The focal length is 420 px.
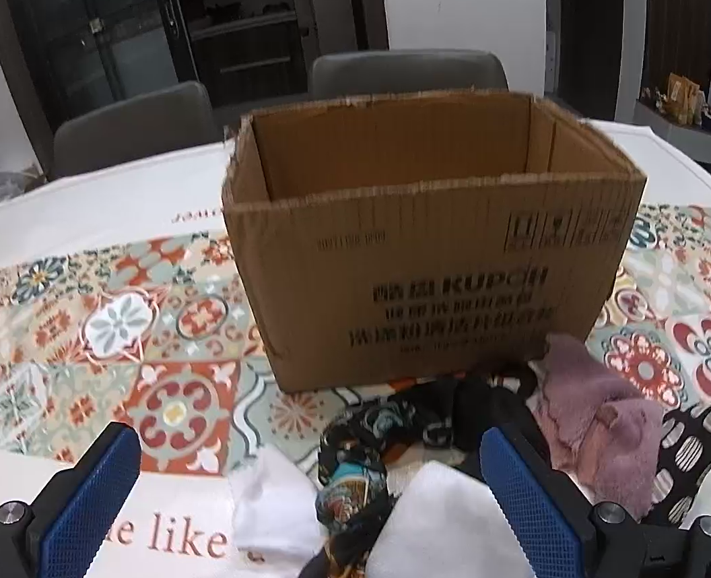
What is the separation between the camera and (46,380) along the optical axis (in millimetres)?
304

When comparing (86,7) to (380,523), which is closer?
(380,523)

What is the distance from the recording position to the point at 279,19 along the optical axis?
2722 mm

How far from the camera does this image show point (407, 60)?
0.67 meters

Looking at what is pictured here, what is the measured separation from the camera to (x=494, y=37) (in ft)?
4.06

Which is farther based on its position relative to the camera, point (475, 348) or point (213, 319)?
point (213, 319)

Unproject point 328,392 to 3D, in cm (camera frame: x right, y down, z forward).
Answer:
(-1.9, 7.3, 28.5)

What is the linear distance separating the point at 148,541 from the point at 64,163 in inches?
31.65

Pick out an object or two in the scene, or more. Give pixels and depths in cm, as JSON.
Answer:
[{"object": "mauve fluffy cloth", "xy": [598, 424], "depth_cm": 21.3}, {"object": "dark patterned scarf", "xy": [356, 491], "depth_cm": 18.0}, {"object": "open cardboard box", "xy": [423, 242], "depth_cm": 20.1}, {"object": "patterned runner", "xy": [80, 349], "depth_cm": 33.2}]

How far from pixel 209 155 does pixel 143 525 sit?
59.3cm

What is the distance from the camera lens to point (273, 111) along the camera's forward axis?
287 millimetres

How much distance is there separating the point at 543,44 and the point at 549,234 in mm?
1488

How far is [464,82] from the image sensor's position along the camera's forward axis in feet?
2.23

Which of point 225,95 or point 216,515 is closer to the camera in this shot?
point 216,515

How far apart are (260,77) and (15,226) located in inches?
118.58

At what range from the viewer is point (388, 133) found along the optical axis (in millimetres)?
308

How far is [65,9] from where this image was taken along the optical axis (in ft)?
3.59

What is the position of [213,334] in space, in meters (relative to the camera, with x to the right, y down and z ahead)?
(-0.120, 0.038, 0.336)
